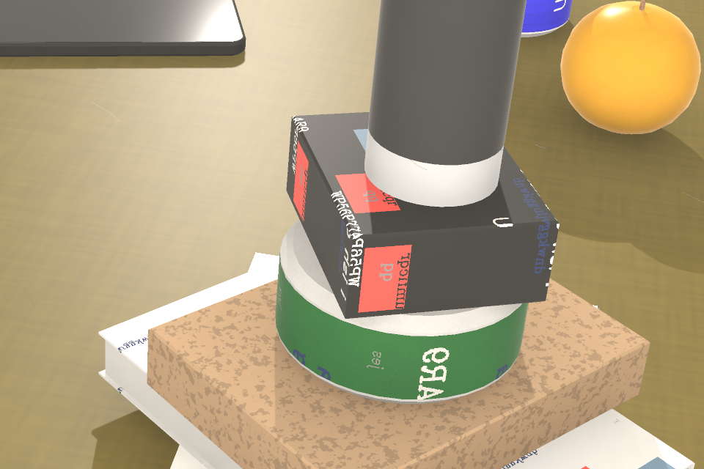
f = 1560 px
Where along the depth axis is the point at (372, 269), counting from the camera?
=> around 47.7 centimetres
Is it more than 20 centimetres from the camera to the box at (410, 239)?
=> yes
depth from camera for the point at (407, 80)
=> around 46.9 centimetres
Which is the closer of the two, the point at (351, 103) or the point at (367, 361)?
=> the point at (367, 361)
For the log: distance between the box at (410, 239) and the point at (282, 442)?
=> around 7.6 centimetres
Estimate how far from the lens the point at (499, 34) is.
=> around 46.1 centimetres
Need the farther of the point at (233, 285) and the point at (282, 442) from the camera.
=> the point at (233, 285)
